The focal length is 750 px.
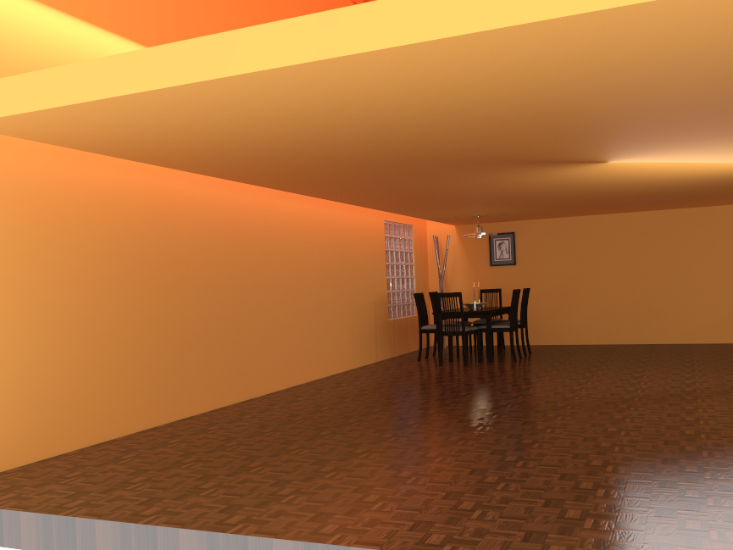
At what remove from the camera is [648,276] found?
9.73m

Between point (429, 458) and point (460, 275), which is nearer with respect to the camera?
point (429, 458)

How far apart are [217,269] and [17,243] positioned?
195 centimetres

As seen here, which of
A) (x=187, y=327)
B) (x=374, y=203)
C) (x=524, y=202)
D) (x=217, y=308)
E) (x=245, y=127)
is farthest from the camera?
(x=524, y=202)

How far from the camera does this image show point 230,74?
9.20 feet

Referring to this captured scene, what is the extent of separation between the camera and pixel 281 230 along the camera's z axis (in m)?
6.95

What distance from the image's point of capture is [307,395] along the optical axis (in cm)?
639

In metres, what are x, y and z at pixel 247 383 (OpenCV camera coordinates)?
(-1.00, 0.91, 6.29)

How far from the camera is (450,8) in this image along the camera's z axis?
247cm

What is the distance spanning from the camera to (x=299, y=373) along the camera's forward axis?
7138 millimetres

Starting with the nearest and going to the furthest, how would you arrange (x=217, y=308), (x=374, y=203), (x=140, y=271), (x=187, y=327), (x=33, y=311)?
(x=33, y=311) < (x=140, y=271) < (x=187, y=327) < (x=217, y=308) < (x=374, y=203)

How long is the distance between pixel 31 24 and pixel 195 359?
8.32 feet

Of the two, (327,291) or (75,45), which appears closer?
(75,45)

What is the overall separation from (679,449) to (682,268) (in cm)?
627

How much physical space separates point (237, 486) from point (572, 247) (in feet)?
24.7

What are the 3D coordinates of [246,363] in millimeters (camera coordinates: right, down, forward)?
(-1009, 746, 6278)

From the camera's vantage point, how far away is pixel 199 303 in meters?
5.71

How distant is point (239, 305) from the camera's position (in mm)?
6226

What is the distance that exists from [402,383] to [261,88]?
4.34 m

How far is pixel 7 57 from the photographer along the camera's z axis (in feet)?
13.7

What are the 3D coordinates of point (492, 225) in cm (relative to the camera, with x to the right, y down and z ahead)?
(176, -69, 1052)

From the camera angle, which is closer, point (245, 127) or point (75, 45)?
point (245, 127)

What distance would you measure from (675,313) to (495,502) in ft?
24.2
